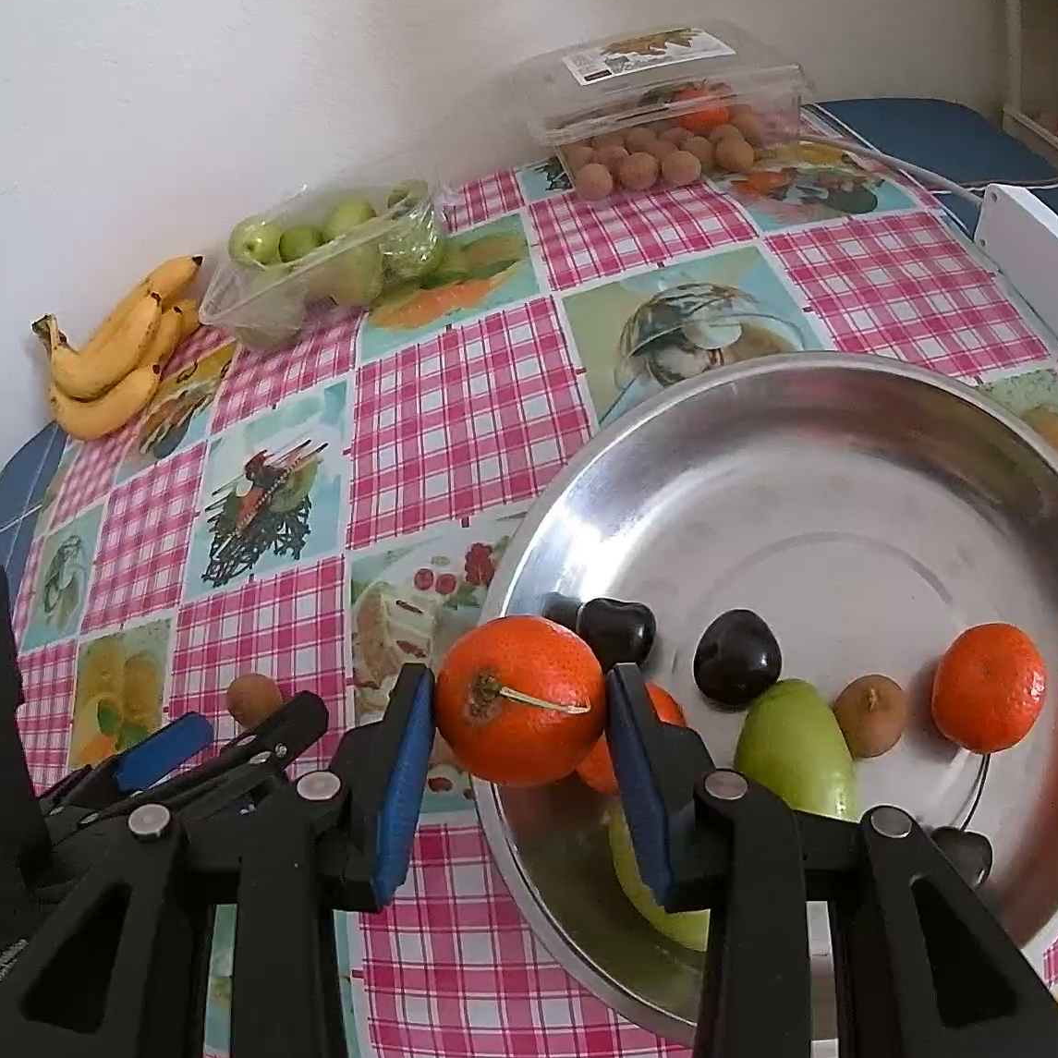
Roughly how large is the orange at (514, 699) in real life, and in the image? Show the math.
Physical size ≈ 3.4 cm
Edges: (434, 699), (604, 699)
Size in the image = 604 − 434 = 170 px
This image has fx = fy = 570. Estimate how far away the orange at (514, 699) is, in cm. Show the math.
Distance = focal length × physical size ÷ size in the image = 570 × 3.4 ÷ 170 = 11.4 cm
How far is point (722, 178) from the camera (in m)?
0.30
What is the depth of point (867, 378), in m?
0.18
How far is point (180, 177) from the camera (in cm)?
35.4
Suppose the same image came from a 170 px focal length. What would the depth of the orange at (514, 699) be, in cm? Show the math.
Distance = focal length × physical size ÷ size in the image = 170 × 3.4 ÷ 170 = 3.4 cm
